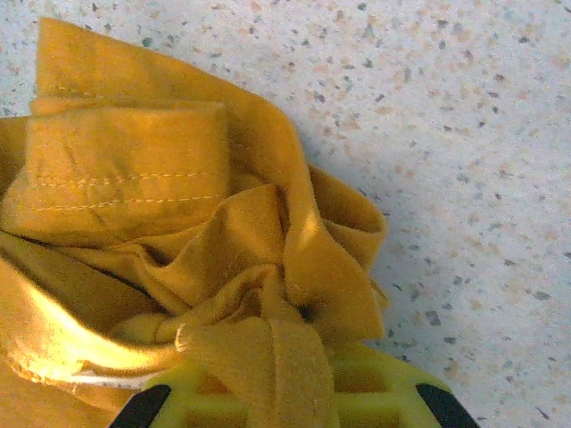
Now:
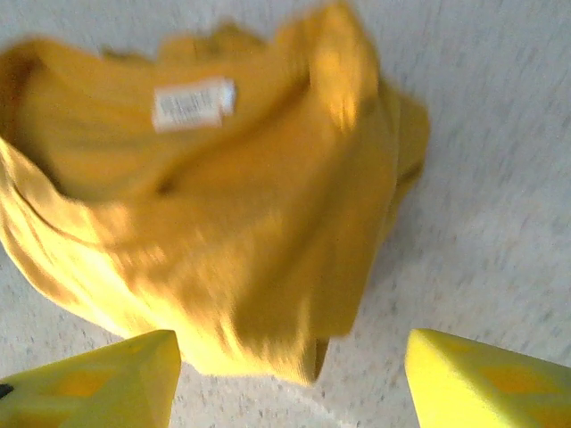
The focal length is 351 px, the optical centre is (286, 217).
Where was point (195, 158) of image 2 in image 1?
out of view
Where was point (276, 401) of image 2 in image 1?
out of view
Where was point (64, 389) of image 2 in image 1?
on the gripper
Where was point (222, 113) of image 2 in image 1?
out of view
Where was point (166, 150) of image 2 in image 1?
out of view
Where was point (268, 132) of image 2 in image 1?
out of view
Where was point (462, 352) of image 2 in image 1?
on the gripper
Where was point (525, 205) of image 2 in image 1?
out of view
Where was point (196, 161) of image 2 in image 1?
out of view
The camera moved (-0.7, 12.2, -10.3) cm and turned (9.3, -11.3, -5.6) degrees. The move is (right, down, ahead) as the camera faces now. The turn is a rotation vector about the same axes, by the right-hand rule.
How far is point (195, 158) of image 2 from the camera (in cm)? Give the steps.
Match in image 1: out of view, so can't triangulate
Depth ≈ 13.1 cm
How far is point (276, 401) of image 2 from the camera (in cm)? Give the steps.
Match in image 1: out of view, so can't triangulate
Depth ≈ 19.5 cm
